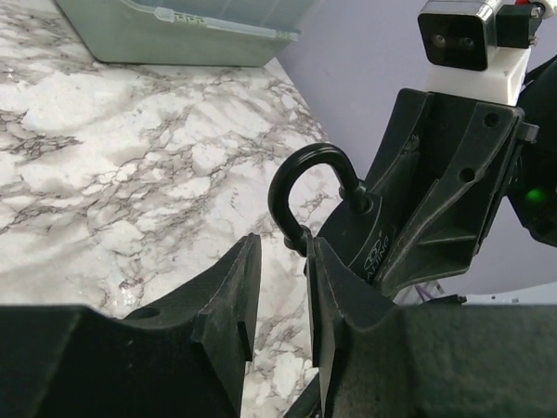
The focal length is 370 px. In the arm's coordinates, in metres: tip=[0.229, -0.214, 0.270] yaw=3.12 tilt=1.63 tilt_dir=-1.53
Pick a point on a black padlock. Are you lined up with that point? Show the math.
Black padlock: pixel (359, 232)
Where the gripper would land if it went straight down: (79, 395)
Offset right in the image ≈ 0.038 m
Offset up in the image ≈ 0.021 m
Image right, in the arm's axes = (cos(yaw), sin(yaw)) = (cos(3.12), sin(3.12)) = (-1.000, 0.022)
Image up, in the arm's axes = (-sin(yaw), cos(yaw)) = (-0.022, -1.000)
Move = offset right × image right + offset up × image up = 0.038 × (-1.000, 0.022) + 0.021 × (-0.022, -1.000) = (-0.038, -0.020) m
Goal = tip + move = (0.229, -0.214) + (-0.038, -0.020) = (0.191, -0.234) m
Distance to move = √((-0.038)² + (-0.020)²) = 0.043 m
Lined up (within 0.02 m)? 0.043 ≥ 0.02, so no
